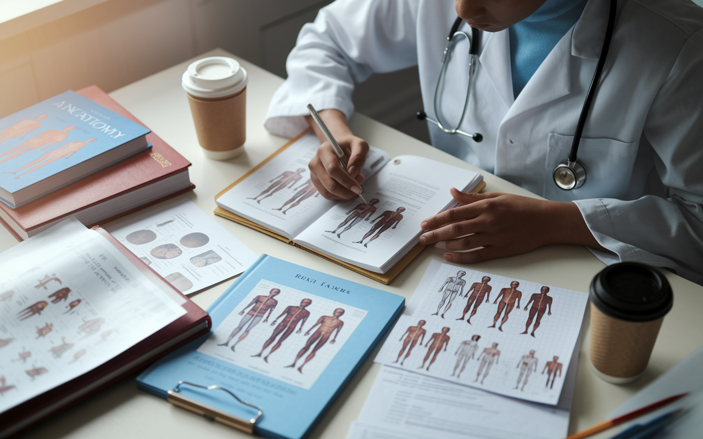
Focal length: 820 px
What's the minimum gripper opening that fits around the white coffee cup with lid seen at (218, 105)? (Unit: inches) Approximately 2.9 inches
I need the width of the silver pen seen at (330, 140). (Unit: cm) Approximately 0.9 centimetres
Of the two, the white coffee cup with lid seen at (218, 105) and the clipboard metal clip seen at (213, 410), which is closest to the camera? The clipboard metal clip
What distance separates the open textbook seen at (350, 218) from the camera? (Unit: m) Approximately 1.013 metres
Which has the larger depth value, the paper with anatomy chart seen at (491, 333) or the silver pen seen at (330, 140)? The silver pen
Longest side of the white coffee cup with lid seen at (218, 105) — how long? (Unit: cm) Approximately 13.7 centimetres
